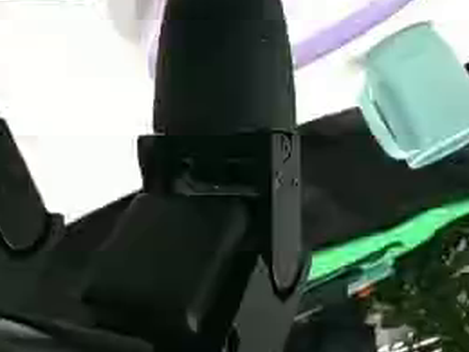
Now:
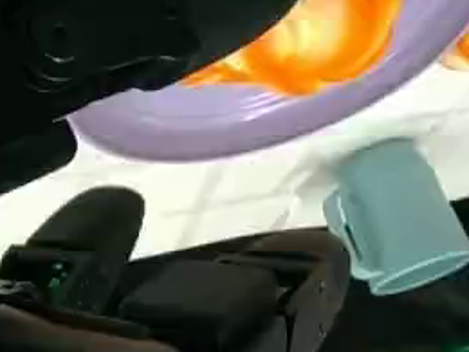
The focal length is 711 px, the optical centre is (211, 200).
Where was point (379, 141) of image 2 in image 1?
[401, 29]
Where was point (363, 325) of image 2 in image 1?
[392, 184]
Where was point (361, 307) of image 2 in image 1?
[388, 167]
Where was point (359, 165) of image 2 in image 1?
[386, 54]
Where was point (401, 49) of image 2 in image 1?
out of view
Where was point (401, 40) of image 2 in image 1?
out of view
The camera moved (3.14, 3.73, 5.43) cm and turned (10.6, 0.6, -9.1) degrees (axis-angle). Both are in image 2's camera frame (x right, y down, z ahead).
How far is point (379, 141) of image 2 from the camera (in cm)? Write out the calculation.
Same point in image 1: (401, 29)
Lens distortion: small
Without the rotation = (401, 29) rotated by (-10.6, -0.6, 9.1) degrees = (403, 194)
Shift in y = 194 - 141 = 53 px
Pixels from centre = 194 - 200 = -6 px
Depth = (focal length * move down - pixels from centre * move ahead) / shift = (711 * 3.73 - (-6) * 5.43) / 53 = (2652.03 - (-32.58)) / 53 = 2684.61 / 53 = 50.7 cm
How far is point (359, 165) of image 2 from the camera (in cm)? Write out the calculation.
Same point in image 1: (386, 54)
Lens distortion: small
Without the rotation = (386, 54) rotated by (-10.6, -0.6, 9.1) degrees = (385, 215)
Shift in y = 215 - 165 = 50 px
Pixels from centre = 215 - 200 = 15 px
Depth = (focal length * move down - pixels from centre * move ahead) / shift = (711 * 3.73 - 15 * 5.43) / 50 = (2652.03 - 81.45) / 50 = 2570.58 / 50 = 51.4 cm
